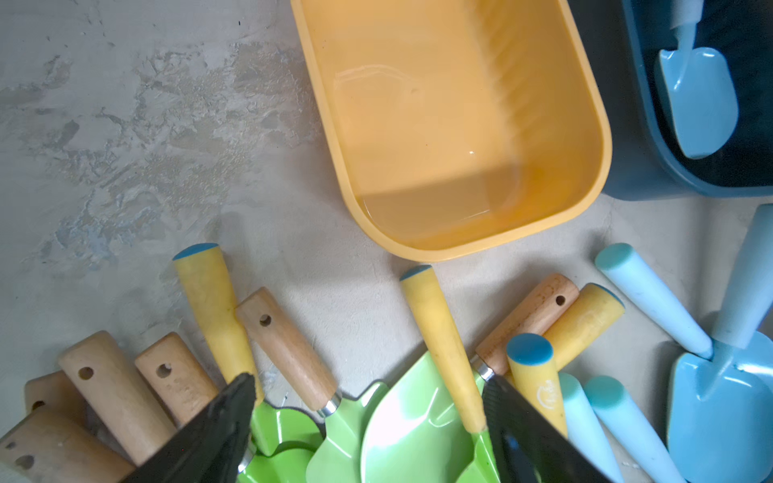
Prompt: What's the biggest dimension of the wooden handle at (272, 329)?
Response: 79 millimeters

